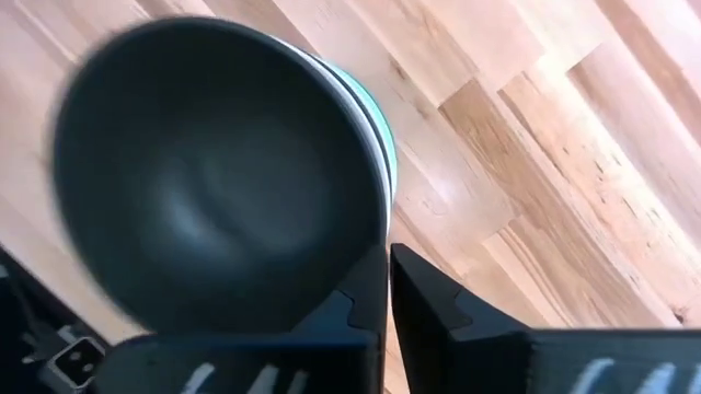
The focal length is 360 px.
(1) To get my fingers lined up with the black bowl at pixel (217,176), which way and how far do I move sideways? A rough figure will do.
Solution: About 9 cm to the left.
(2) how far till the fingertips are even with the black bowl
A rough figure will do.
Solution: 9 cm along the approach axis.
